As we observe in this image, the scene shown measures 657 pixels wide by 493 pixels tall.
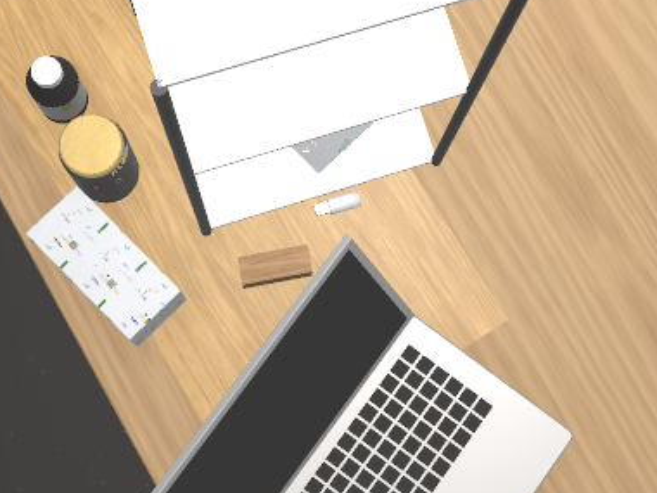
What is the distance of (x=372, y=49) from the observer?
1.270m

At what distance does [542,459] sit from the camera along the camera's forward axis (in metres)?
1.515

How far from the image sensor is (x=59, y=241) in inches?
57.41

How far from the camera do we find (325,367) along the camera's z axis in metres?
1.445

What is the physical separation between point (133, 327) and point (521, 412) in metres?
0.417

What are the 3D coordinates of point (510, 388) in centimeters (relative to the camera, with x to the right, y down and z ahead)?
(19.4, 15.1, 152.5)

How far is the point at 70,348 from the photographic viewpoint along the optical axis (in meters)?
2.348

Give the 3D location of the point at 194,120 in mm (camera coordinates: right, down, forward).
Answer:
(-117, -110, 1255)

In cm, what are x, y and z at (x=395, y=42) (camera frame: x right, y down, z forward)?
(5.9, -18.2, 127.1)

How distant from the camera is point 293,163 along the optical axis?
1.559 meters

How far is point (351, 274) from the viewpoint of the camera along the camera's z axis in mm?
1399

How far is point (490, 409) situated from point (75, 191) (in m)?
0.488

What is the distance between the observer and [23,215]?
1548 mm

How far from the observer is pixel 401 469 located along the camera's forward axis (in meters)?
1.508
